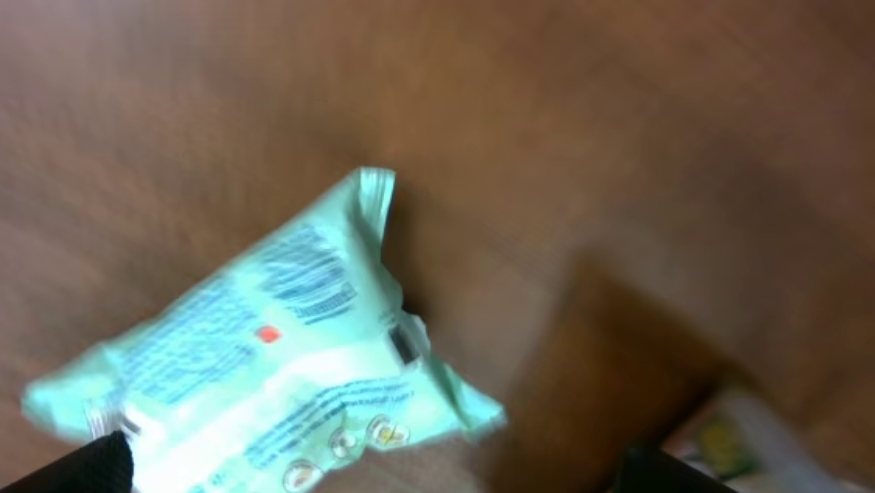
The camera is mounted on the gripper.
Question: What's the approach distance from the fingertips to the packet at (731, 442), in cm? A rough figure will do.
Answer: 4 cm

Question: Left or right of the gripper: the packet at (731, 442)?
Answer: Right

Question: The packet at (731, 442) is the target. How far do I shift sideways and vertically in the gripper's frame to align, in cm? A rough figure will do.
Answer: Right by 10 cm, down by 3 cm

